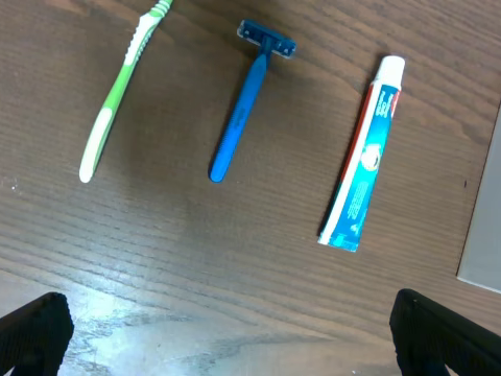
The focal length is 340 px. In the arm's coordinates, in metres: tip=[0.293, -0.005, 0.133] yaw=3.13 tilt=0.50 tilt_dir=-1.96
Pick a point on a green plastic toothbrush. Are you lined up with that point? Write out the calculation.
Green plastic toothbrush: pixel (118, 99)
Spot straight below the gripper: (180, 239)
Error right in the image: about -0.042 m
Error up in the image: about 0.093 m
Image right, in the arm's axes = (cos(yaw), sin(yaw)) = (cos(3.13), sin(3.13)) = (-1.000, 0.012)
Image up, in the arm's axes = (-sin(yaw), cos(yaw)) = (-0.012, -1.000)
Move = error right * image right + error up * image up = -0.042 * (-1.000, 0.012) + 0.093 * (-0.012, -1.000) = (0.041, -0.094) m
New position = tip + move = (0.293, -0.005) + (0.041, -0.094) = (0.334, -0.099) m
Distance to move = sqrt(0.041^2 + (-0.094)^2) = 0.103 m
Lined up (within 0.02 m)? 0.103 >= 0.02, so no
